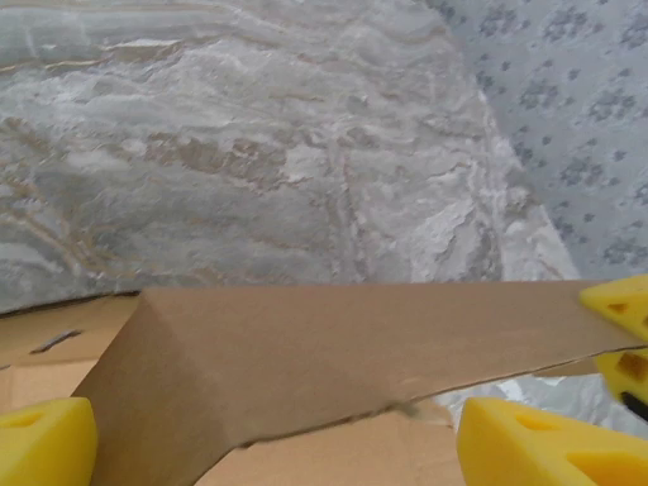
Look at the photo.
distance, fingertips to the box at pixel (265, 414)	0.009 m
